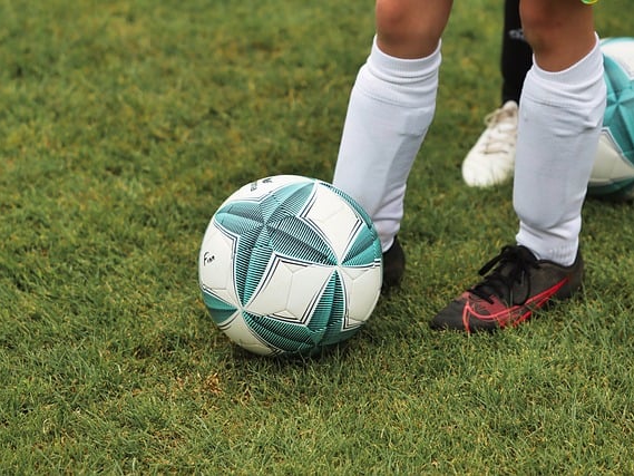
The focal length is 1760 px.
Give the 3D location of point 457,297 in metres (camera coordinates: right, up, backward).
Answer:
(0.43, -0.18, -5.41)

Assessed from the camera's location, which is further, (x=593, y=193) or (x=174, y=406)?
(x=593, y=193)

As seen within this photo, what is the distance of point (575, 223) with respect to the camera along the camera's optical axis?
16.8 ft

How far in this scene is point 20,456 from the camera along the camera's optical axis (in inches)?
165

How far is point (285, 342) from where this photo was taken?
4668 millimetres

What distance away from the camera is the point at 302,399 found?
4629 millimetres

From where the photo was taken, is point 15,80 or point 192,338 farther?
point 15,80

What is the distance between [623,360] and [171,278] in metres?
1.56

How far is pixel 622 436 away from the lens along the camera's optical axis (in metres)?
4.26

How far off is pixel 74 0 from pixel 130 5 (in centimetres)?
30

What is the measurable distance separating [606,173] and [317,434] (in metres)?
2.21

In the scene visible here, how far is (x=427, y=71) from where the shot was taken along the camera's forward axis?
15.7 ft

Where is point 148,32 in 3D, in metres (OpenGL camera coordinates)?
(-0.85, 1.04, -8.92)

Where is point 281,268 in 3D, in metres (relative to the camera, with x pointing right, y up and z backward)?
(-0.09, -0.08, -4.54)

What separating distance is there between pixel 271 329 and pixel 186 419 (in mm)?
339

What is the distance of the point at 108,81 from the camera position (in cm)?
801

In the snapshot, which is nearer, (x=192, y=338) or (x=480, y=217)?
(x=192, y=338)

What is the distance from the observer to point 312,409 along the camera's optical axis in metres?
4.49

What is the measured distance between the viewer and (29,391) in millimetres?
4620

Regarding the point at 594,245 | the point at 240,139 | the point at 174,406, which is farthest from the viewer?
the point at 240,139

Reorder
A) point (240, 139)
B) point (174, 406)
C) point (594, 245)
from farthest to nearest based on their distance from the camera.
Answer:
point (240, 139), point (594, 245), point (174, 406)

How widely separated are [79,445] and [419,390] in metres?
0.92

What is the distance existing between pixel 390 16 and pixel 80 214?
2.05 meters
